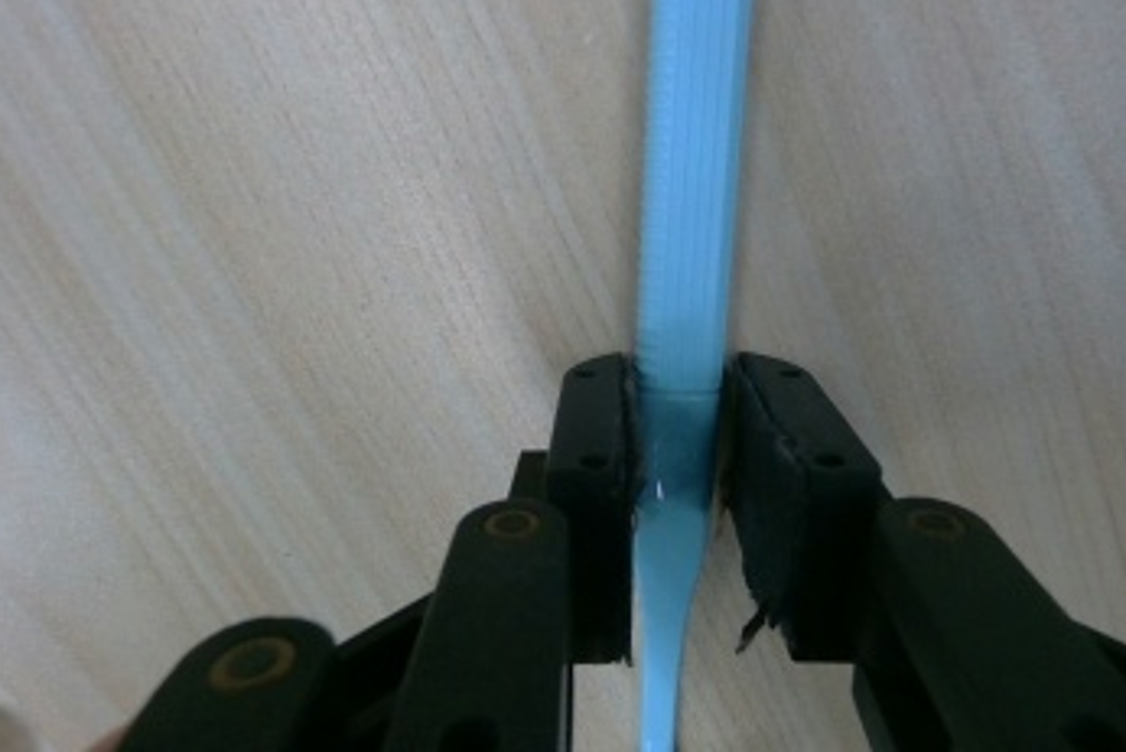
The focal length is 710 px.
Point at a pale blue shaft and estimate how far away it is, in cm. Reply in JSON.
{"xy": [678, 369], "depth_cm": 8.7}
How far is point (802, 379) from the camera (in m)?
0.092
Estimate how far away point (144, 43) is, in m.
0.097
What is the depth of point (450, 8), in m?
0.095
